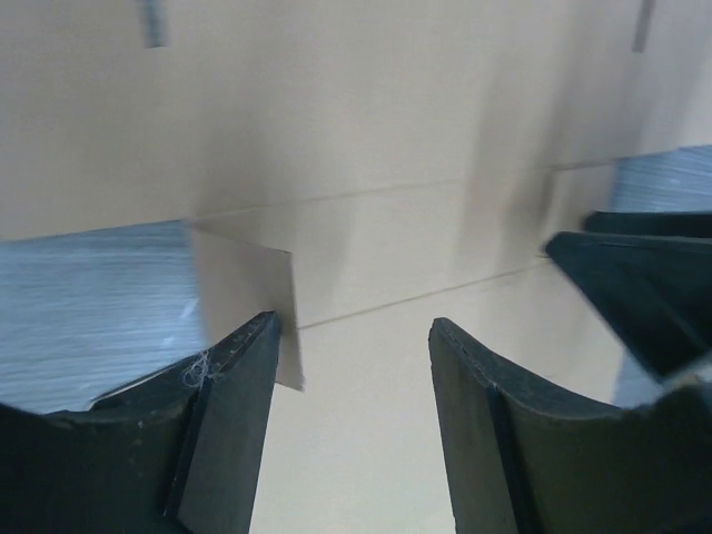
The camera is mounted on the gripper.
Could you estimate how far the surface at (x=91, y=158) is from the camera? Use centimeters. The surface at (x=91, y=158) has a depth from the camera of 14.9 cm.
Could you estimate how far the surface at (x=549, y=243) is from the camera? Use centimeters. The surface at (x=549, y=243) has a depth from the camera of 22.1 cm.
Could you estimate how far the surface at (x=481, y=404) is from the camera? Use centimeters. The surface at (x=481, y=404) has a depth from the camera of 8.7 cm.
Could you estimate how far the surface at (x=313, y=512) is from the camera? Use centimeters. The surface at (x=313, y=512) has a depth from the camera of 25.5 cm.
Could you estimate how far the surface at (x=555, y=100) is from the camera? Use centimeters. The surface at (x=555, y=100) has a depth from the camera of 23.1 cm.
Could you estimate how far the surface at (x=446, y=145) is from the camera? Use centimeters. The surface at (x=446, y=145) has a depth from the camera of 21.0 cm.
